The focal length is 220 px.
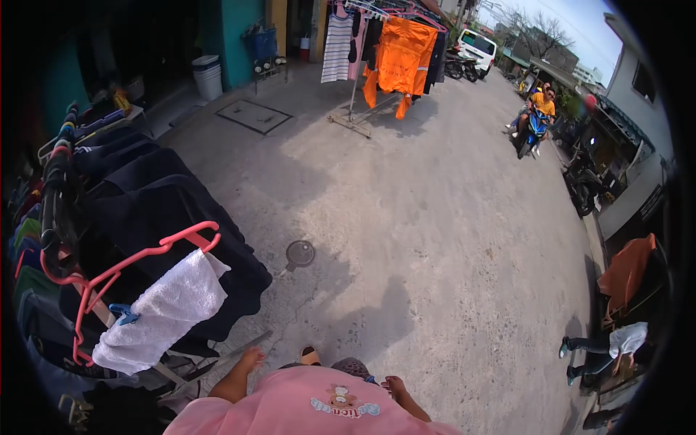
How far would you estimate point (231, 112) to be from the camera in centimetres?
226.6

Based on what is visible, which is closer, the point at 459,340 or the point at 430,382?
the point at 430,382

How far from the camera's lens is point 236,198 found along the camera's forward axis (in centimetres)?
157.4

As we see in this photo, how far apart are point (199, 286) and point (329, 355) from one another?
105.5 cm

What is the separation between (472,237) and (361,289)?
1.10 metres

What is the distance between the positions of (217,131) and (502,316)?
3310 mm

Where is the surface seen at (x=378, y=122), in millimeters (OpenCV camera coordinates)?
(433, -1149, 2422)

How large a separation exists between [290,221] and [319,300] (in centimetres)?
59.2

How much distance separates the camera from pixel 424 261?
151.5 centimetres

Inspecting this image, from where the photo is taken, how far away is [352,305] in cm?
128.3

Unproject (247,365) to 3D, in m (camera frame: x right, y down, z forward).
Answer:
(-0.244, 0.379, 0.449)

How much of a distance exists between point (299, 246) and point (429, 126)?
2.25m

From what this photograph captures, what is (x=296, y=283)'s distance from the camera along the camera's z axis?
1.31m

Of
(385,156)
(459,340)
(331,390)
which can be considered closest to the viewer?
(331,390)

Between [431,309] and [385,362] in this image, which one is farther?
[431,309]

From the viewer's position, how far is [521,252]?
1.64 metres

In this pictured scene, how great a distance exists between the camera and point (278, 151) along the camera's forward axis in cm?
192.3

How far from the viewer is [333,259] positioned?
1.45 m

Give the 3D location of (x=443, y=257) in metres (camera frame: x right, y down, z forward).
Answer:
(0.775, 0.289, 1.553)

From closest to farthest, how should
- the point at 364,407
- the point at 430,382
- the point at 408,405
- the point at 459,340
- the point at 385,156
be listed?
the point at 364,407 → the point at 408,405 → the point at 430,382 → the point at 459,340 → the point at 385,156

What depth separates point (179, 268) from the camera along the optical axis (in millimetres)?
222

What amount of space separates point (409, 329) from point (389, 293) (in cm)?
27.6
